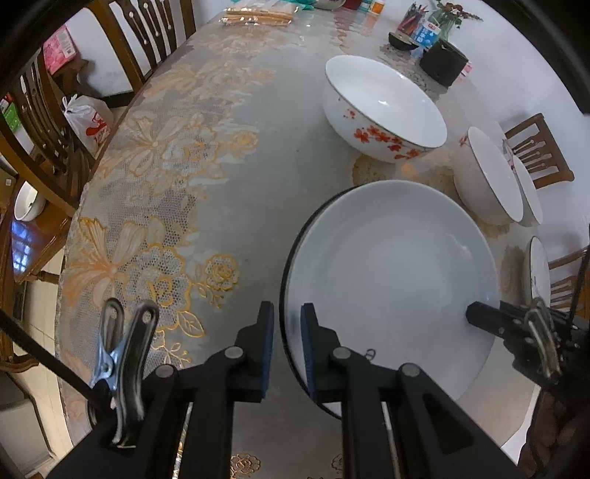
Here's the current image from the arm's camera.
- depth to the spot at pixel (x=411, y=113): 7.0in
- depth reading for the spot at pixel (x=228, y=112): 7.4in
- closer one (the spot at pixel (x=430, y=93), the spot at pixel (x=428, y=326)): The spot at pixel (x=428, y=326)
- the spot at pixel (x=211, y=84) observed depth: 7.7in
